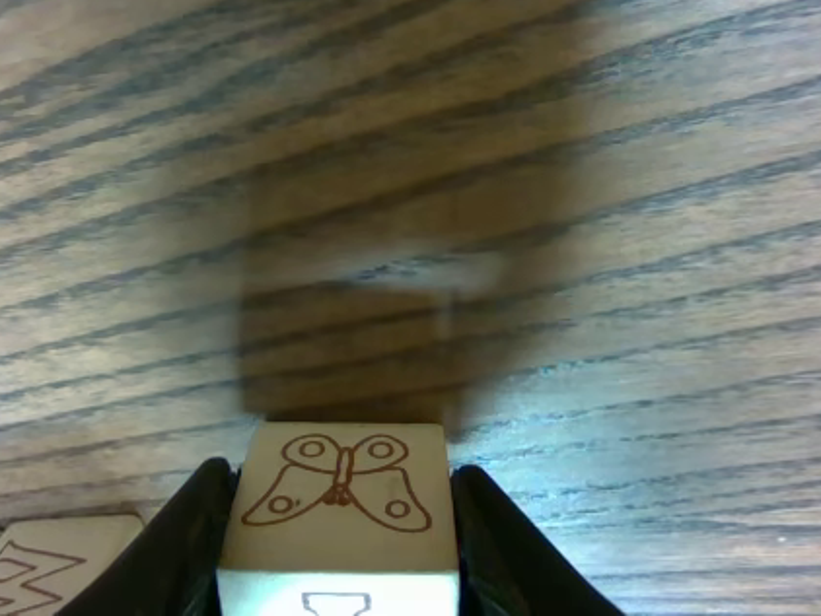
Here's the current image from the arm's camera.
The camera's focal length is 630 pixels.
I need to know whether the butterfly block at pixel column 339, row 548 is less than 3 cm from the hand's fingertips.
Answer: yes
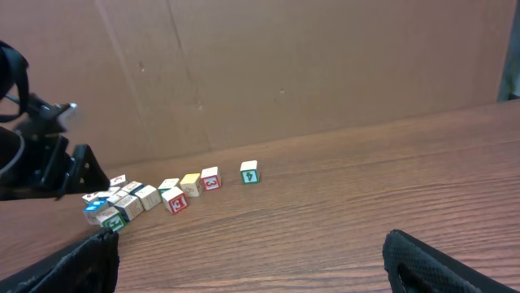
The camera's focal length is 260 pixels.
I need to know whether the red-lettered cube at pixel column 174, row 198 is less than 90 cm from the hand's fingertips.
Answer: yes
